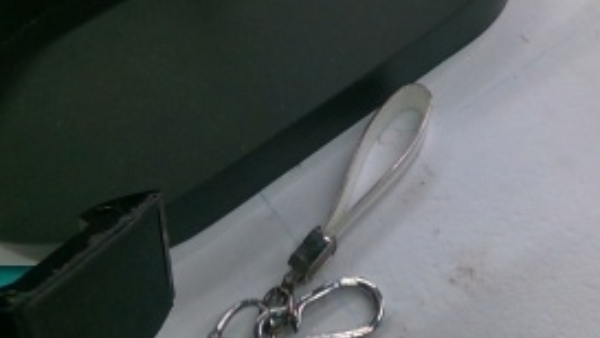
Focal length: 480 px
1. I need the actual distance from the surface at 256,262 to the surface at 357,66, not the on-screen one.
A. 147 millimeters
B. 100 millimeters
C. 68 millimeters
B
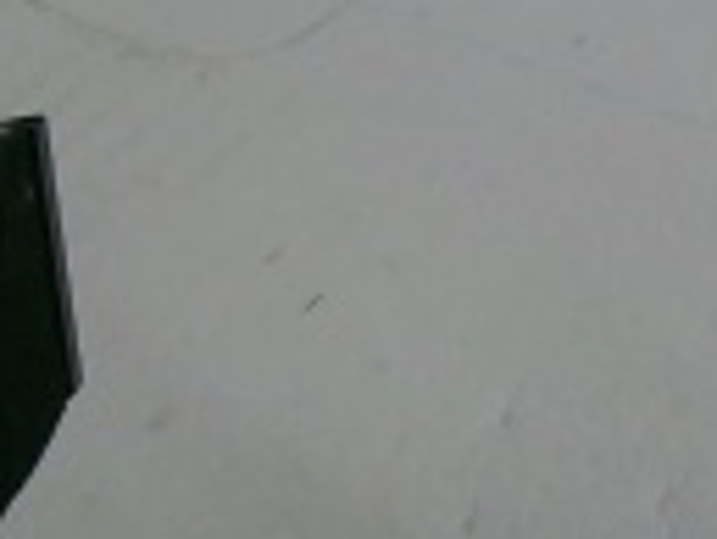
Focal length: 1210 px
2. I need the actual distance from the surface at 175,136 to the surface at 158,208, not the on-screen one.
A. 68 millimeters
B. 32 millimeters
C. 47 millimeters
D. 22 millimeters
D
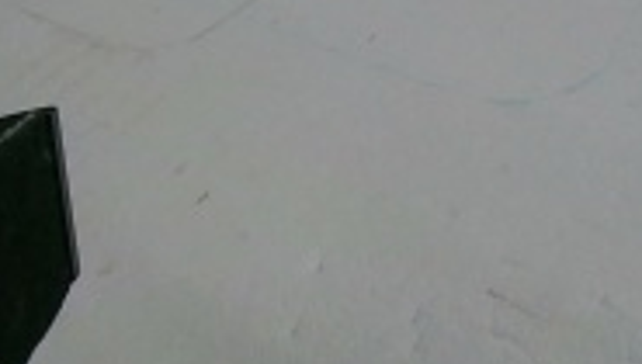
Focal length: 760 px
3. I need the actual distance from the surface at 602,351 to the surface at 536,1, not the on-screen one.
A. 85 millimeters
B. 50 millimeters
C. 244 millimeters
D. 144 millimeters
D
